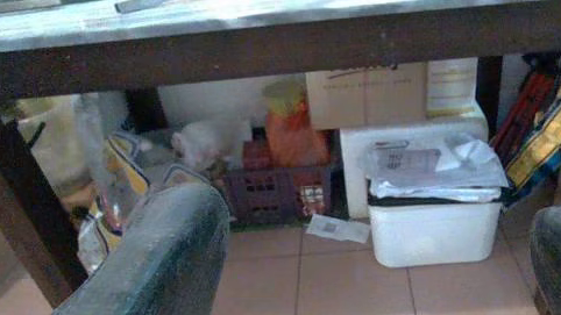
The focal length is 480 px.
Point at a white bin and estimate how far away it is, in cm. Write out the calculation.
Location: (446, 233)
Endpoints: (373, 236), (495, 233)
Size in pixels = √((495 − 373)² + (236 − 233)²) = 122 px
True size ≈ 28.6 cm
Depth = focal length × true size ÷ size in pixels = 480 × 28.6 ÷ 122 = 112.5 cm
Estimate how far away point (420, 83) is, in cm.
115.4
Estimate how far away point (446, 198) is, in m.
1.02
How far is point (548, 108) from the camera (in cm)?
108.7
